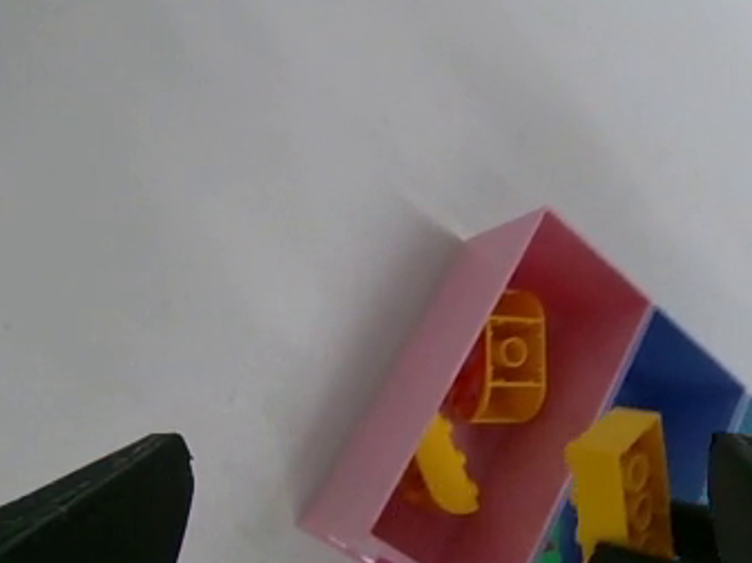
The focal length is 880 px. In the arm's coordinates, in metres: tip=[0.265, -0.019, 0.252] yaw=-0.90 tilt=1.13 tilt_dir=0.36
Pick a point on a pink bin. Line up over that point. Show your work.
Pink bin: at (407, 416)
Going straight down, the gripper lands at: (135, 471)
Offset right in the picture: about 0.098 m
Offset up in the picture: about 0.023 m
Picture right, in the arm's axes = (cos(yaw), sin(yaw)) = (cos(-0.90), sin(-0.90)) = (0.622, -0.783)
Picture up, in the arm's axes = (-sin(yaw), cos(yaw)) = (0.783, 0.622)
Move = offset right * picture right + offset up * picture up = 0.098 * (0.622, -0.783) + 0.023 * (0.783, 0.622) = (0.079, -0.062) m
New position = tip + move = (0.265, -0.019) + (0.079, -0.062) = (0.344, -0.081) m
Distance to move = sqrt(0.079^2 + (-0.062)^2) = 0.100 m
Already lined up (within 0.02 m)? 0.100 >= 0.02, so no
